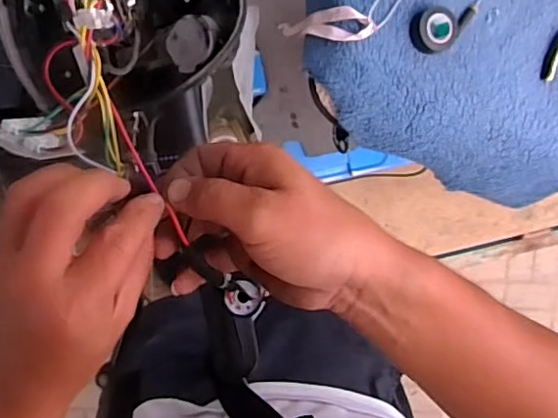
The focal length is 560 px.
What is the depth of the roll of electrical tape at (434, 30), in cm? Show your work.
Edges: (409, 30), (459, 30)
Actual span ~ 6.6 cm
Span in the image = 459 - 409 = 50 px
Distance = focal length * actual span / span in the image = 560 * 6.6 / 50 = 73.9 cm
